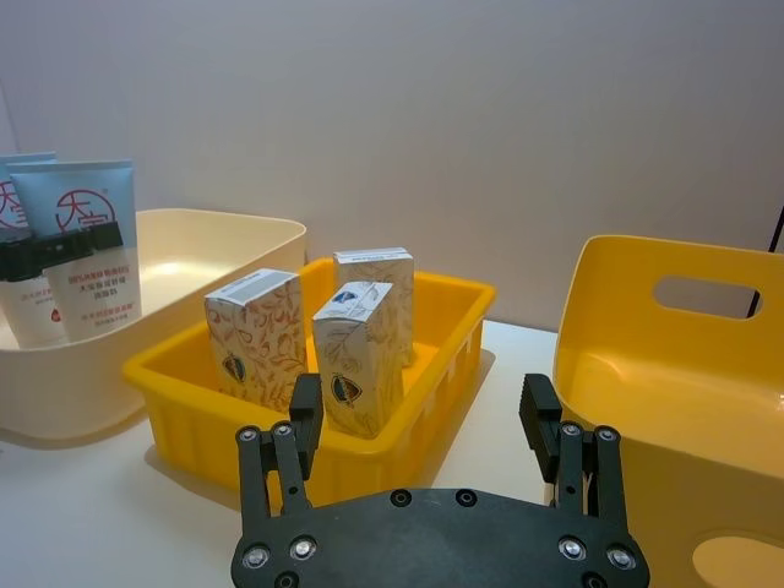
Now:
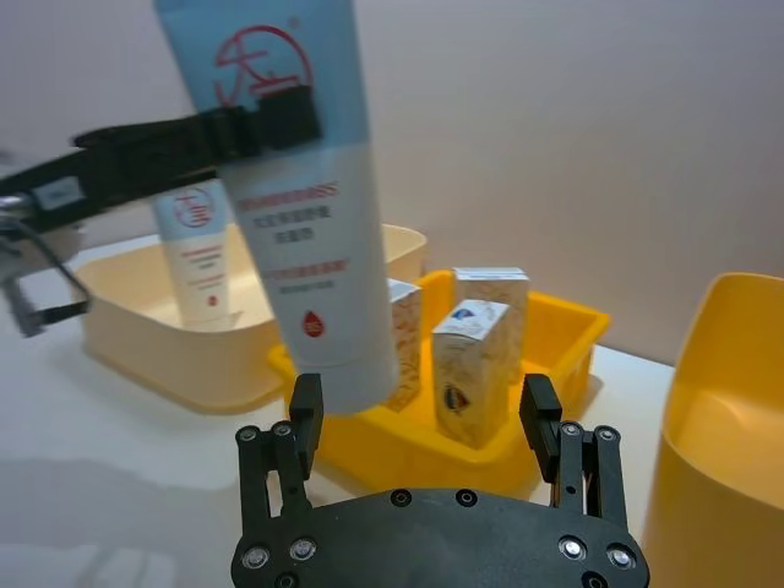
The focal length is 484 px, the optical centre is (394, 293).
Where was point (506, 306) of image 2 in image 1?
[391, 285]
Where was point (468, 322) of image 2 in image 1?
[351, 305]
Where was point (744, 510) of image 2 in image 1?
[637, 457]
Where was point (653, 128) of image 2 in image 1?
[517, 100]
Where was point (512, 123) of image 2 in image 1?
[383, 100]
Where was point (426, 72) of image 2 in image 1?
[289, 49]
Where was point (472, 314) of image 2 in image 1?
[354, 296]
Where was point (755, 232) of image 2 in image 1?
[614, 196]
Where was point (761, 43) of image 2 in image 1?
[603, 17]
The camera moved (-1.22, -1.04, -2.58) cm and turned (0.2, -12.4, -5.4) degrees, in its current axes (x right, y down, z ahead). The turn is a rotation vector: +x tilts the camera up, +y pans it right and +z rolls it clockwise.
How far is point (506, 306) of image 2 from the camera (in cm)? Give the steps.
In image 1: (391, 285)
Lens distortion: small
With the camera's turn undone = (391, 285) rotated by (-0.2, 12.4, 5.4) degrees = (498, 291)
Shift in y = 291 - 306 = -15 px
Pixels from centre = 291 - 293 = -2 px
Depth = (focal length * move down - pixels from centre * move ahead) / shift = (484 * (-1.04) - (-2) * (-2.58)) / (-15) = (-503.36 - 5.16) / (-15) = -508.52 / (-15) = 33.9 cm
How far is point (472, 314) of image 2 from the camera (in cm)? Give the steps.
In image 1: (354, 296)
Lens distortion: small
With the camera's turn undone = (354, 296) rotated by (-0.2, 12.4, 5.4) degrees = (459, 299)
Shift in y = 299 - 314 = -15 px
Pixels from centre = 299 - 293 = 6 px
Depth = (focal length * move down - pixels from centre * move ahead) / shift = (484 * (-1.04) - 6 * (-2.58)) / (-15) = (-503.36 - (-15.48)) / (-15) = -487.88 / (-15) = 32.5 cm
